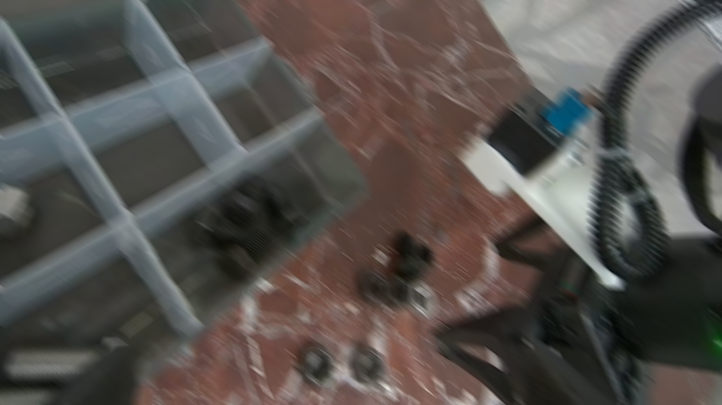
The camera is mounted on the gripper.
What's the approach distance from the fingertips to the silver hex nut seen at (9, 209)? 0.104 m
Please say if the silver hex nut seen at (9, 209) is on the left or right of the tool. left
